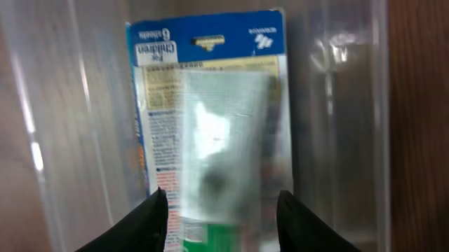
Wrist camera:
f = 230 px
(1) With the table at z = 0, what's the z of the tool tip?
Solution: 9.3cm
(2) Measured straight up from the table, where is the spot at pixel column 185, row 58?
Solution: 3.8cm
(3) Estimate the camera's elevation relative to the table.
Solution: 18.3cm
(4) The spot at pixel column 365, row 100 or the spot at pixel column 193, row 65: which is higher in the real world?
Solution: the spot at pixel column 193, row 65
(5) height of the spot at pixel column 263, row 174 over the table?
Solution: 4.2cm
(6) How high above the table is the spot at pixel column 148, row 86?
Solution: 3.4cm
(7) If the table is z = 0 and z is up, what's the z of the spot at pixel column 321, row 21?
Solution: 0.0cm
